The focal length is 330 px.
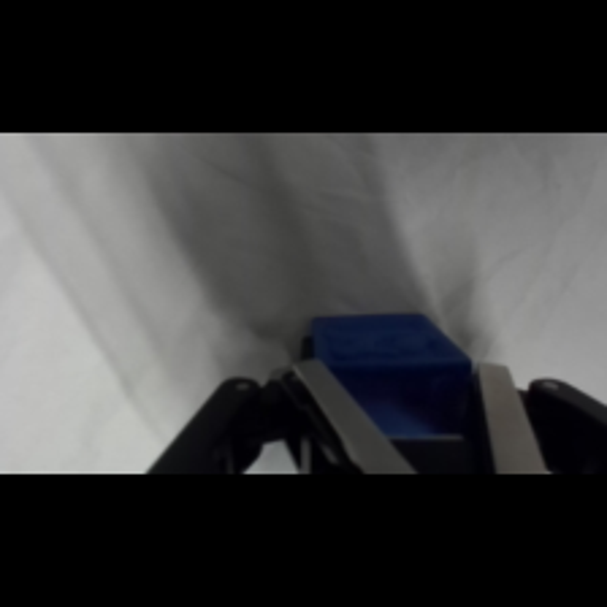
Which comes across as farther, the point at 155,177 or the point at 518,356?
the point at 518,356

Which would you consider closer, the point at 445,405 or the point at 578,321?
the point at 445,405

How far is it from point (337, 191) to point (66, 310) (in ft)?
0.455

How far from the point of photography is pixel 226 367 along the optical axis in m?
0.165

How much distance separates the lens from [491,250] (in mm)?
151

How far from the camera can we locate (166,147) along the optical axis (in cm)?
13.7

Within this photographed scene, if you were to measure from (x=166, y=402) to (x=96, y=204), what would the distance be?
10.0 cm

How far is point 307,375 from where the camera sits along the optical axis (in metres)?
0.106

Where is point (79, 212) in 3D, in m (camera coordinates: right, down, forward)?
(-0.099, -0.042, 0.144)

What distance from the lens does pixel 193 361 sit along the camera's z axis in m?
0.164

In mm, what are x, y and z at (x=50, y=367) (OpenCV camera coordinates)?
(-127, 30, 164)

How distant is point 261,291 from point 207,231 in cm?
3.6

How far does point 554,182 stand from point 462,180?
41 millimetres

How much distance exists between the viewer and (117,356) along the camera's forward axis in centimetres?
16.3

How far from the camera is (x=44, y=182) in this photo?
141 mm

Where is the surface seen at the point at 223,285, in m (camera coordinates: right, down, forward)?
(-0.038, -0.010, 0.154)

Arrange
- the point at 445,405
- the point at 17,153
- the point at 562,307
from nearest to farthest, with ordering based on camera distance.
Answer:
the point at 445,405, the point at 17,153, the point at 562,307

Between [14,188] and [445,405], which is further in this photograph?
[14,188]

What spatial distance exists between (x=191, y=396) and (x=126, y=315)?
52mm

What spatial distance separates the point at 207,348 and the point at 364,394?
0.083 metres

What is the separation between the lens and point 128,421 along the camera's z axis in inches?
6.83

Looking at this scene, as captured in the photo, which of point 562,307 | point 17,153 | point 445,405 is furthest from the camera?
point 562,307

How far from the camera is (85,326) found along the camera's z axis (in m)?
0.158
